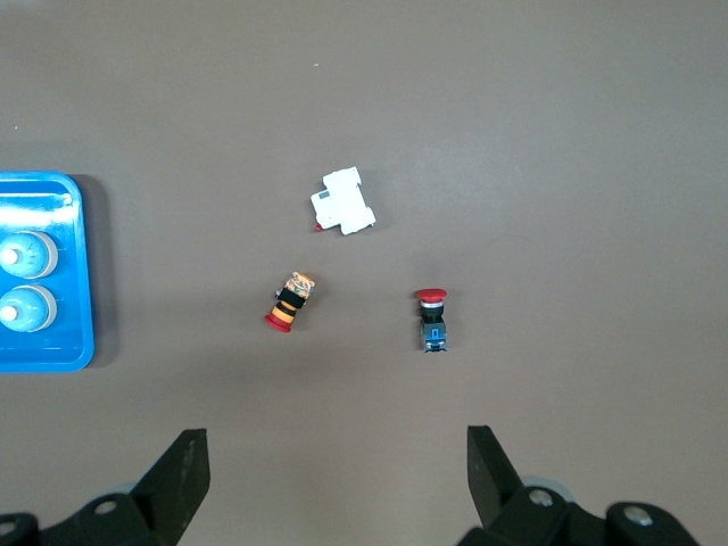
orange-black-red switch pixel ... <289, 303>
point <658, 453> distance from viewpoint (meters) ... 0.613
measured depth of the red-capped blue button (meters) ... 0.565
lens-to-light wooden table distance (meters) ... no light wooden table visible
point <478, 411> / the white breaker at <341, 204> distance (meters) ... 0.340
